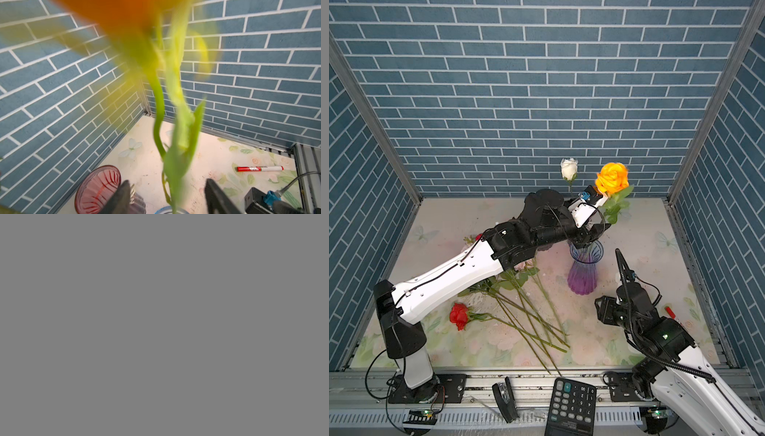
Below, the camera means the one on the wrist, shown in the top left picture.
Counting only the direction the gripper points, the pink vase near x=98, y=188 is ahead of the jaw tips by 128 mm.
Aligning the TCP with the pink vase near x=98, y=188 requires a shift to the left.
